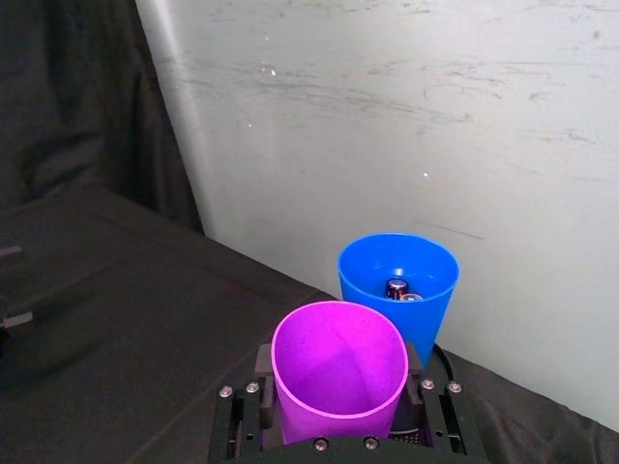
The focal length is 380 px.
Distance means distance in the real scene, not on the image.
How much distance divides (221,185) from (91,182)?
1.009 feet

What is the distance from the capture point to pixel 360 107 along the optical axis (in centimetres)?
64.4

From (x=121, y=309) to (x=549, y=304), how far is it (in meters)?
0.615

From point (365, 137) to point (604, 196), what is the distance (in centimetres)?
35.4

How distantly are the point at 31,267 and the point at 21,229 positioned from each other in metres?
0.139

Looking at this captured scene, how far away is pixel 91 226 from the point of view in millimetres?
618

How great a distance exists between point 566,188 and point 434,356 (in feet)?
1.284

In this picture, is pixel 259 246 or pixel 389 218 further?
pixel 259 246

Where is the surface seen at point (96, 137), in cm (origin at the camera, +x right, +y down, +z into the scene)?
(-43.3, -19.4, 77.0)

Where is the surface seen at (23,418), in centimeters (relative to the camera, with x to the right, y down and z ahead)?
(-24.9, 16.2, 33.0)

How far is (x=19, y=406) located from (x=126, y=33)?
2.334 ft

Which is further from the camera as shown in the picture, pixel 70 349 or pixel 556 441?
pixel 70 349

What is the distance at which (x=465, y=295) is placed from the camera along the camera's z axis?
2.241 feet

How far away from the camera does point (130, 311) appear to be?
43.9cm

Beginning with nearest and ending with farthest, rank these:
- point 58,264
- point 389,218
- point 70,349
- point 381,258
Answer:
point 381,258 < point 70,349 < point 58,264 < point 389,218

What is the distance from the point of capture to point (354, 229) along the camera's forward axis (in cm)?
77.9

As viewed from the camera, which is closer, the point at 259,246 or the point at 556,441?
the point at 556,441

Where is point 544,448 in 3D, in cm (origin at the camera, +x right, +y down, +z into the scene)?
(17.8, 16.3, 28.5)

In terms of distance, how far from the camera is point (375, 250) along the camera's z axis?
0.230 metres

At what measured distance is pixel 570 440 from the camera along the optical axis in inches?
11.40

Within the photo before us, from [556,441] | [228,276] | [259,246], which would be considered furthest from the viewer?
[259,246]

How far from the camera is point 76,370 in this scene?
370mm

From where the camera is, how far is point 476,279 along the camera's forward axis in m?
0.655
